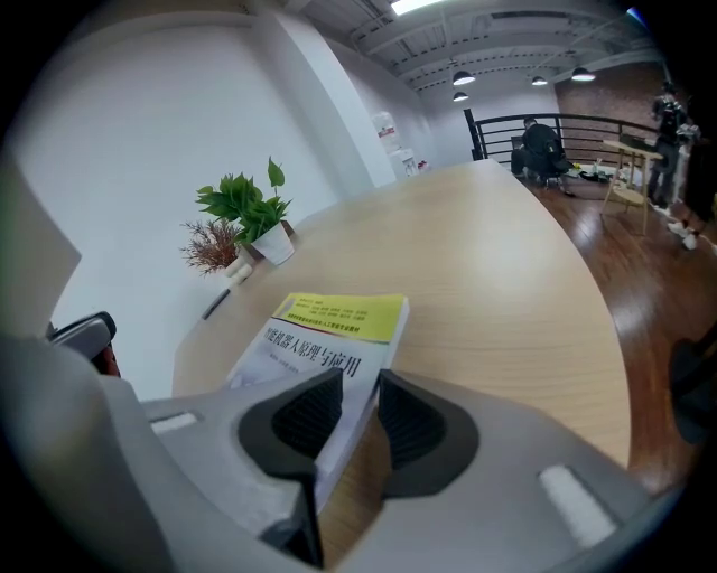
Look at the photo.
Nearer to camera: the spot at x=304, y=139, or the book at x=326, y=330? the book at x=326, y=330
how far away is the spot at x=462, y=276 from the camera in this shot 15 centimeters
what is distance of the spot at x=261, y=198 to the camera 41 centimeters
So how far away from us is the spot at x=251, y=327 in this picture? 27 centimeters
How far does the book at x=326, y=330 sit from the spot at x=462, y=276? 14 centimeters
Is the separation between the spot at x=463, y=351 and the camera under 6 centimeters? nope
